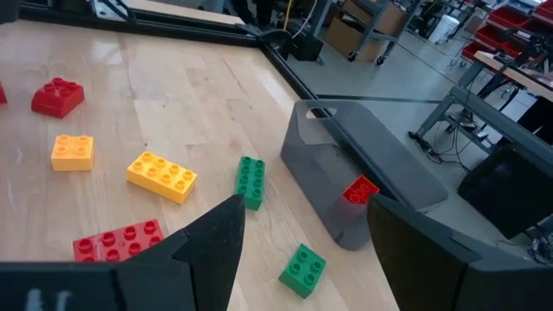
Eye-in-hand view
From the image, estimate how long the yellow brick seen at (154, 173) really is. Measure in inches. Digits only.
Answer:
2.6
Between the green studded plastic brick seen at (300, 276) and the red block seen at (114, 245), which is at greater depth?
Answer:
green studded plastic brick
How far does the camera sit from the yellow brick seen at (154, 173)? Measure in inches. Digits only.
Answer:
11.2
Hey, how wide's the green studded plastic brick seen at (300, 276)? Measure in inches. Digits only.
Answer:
1.2
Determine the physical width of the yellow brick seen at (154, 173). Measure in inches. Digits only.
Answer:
1.4
